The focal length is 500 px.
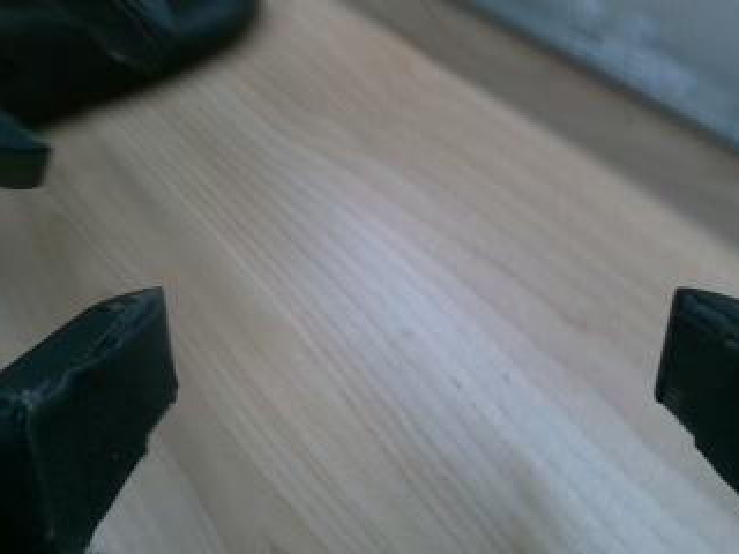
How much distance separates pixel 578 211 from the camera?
8.02 inches

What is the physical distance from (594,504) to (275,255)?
0.147 meters

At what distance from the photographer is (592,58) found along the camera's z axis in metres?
0.233

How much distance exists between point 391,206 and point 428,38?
11.1cm

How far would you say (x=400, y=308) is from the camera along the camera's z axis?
7.62 inches

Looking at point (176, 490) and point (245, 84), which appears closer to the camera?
point (176, 490)

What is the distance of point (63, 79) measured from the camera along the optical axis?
259 mm

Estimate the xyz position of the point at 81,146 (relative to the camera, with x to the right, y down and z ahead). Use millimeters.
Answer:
(-150, -68, 261)

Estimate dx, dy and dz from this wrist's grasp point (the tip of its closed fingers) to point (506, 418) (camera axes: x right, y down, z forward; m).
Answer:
(0.037, 0.041, 0.056)

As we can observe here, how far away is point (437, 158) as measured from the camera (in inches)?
8.92

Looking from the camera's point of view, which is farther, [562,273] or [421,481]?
[562,273]

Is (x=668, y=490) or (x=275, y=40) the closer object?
(x=668, y=490)

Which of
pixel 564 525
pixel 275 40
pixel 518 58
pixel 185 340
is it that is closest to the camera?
pixel 564 525

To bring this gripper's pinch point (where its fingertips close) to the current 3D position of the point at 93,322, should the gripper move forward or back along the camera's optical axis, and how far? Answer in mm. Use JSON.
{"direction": "back", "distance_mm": 39}

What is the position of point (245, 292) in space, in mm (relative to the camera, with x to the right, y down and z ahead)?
(-50, 6, 206)

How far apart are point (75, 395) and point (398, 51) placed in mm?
248

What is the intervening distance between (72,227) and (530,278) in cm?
20.7

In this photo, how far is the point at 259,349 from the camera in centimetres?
19.3

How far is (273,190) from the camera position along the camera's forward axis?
0.754ft

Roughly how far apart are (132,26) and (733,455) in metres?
0.171

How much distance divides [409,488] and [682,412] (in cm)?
10.3

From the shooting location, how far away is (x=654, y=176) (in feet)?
0.679

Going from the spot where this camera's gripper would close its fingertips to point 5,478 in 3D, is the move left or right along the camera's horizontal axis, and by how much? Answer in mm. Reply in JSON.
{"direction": "left", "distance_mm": 50}

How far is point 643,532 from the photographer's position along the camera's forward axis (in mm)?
148

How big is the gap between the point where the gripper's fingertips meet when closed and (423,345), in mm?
76

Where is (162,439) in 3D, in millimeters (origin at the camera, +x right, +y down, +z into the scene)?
(-74, 59, 181)

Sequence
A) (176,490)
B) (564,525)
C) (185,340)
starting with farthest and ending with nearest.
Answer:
(185,340) > (176,490) > (564,525)
